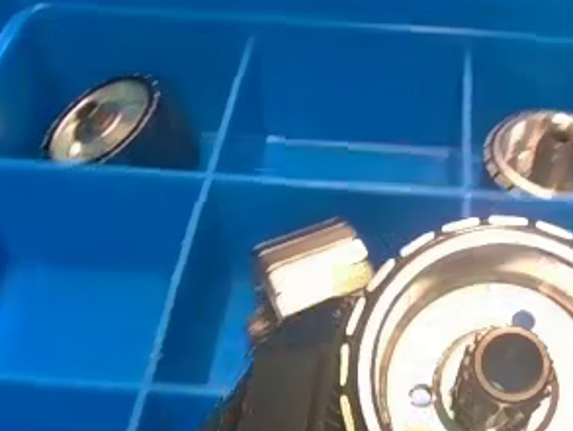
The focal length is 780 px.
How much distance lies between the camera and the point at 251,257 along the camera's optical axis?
160 millimetres

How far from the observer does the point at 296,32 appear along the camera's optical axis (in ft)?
0.628

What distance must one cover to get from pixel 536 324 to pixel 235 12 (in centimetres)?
13.2

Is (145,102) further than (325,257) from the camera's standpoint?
Yes

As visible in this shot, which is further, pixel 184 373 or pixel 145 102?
pixel 145 102

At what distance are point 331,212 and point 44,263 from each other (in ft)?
0.235

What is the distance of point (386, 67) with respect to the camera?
194mm

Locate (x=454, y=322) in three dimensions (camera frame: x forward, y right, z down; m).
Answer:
(0.084, 0.019, 0.012)

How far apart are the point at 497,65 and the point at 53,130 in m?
0.108

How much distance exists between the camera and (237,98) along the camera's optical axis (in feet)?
0.605

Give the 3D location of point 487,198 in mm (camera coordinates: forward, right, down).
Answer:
(159, 42, -3)

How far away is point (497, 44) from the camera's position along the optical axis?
0.609 feet

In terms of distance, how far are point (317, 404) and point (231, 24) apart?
134 millimetres

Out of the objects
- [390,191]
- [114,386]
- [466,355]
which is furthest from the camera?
[390,191]

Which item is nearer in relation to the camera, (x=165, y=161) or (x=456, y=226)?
(x=456, y=226)

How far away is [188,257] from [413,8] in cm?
8.1

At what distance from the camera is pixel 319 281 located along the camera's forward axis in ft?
0.496

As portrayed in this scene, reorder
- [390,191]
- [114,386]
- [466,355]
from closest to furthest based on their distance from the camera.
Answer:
[466,355], [114,386], [390,191]

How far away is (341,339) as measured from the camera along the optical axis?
86mm

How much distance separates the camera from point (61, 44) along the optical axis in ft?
0.656

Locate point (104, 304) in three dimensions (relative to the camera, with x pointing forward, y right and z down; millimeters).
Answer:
(185, -41, 21)

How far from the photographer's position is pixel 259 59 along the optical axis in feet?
0.644

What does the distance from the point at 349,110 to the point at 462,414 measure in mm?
134
